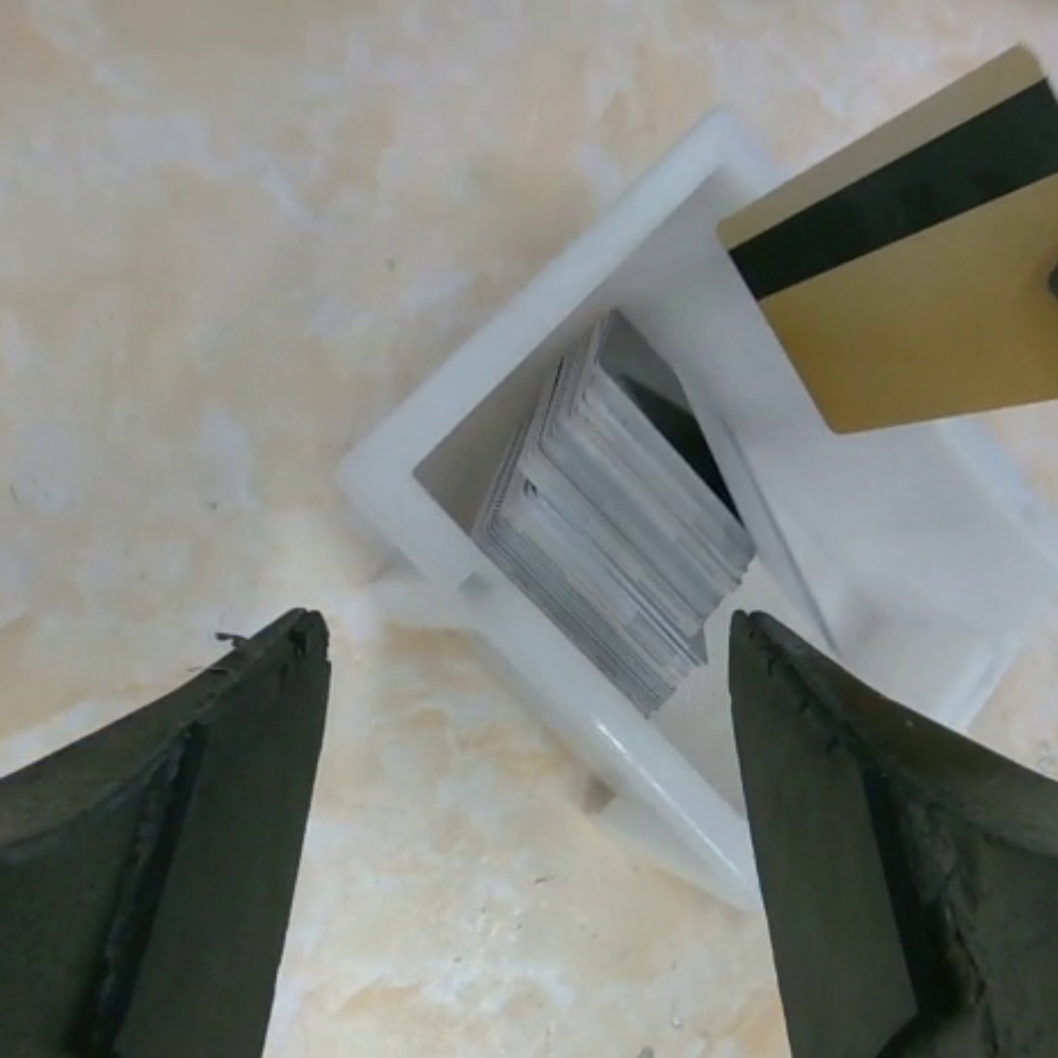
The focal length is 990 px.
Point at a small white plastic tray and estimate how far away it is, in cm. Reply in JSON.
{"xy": [917, 554], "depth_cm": 27.6}
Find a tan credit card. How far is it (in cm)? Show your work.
Position in the image: (896, 252)
Edges: (870, 136), (1025, 403)
Apparent size = sqrt((1025 - 870)^2 + (403 - 136)^2) = 309 px
Actual size: about 5.2 cm
Depth = focal length * actual size / apparent size = 990 * 5.2 / 309 = 16.7 cm
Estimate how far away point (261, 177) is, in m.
0.258
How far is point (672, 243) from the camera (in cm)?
24.5
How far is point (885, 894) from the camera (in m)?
0.085
